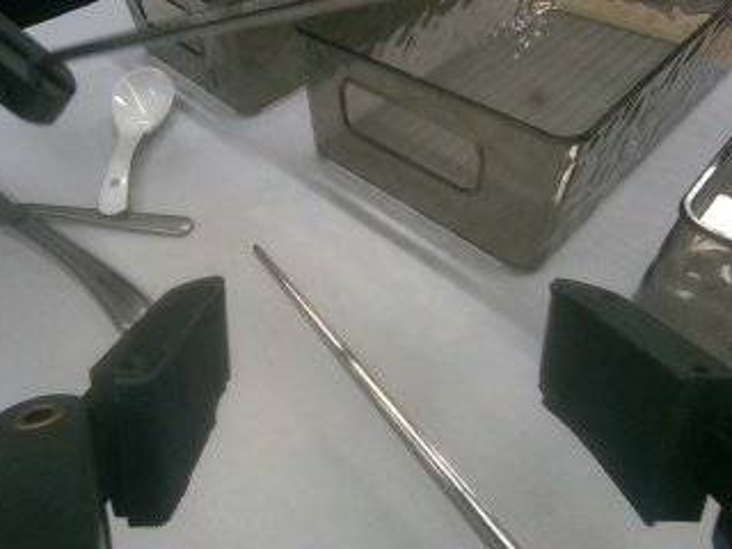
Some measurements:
Of pixel (x=78, y=142) and pixel (x=245, y=241), the one nearer the lens is pixel (x=245, y=241).
Between pixel (x=598, y=390) and pixel (x=387, y=152), the one that lies farther from the camera is pixel (x=387, y=152).
Along the camera's viewing axis, pixel (x=435, y=165) is 25.3 cm out.
The image puts pixel (x=170, y=444) at a depth of 7.0 cm.
Pixel (x=394, y=337) appears at a camera distance of 21.8 cm.
Taking depth into account, pixel (x=170, y=444) and pixel (x=78, y=142) are 31.7 cm apart.
From pixel (x=598, y=390) to pixel (x=435, y=165) it is 18.2 cm.
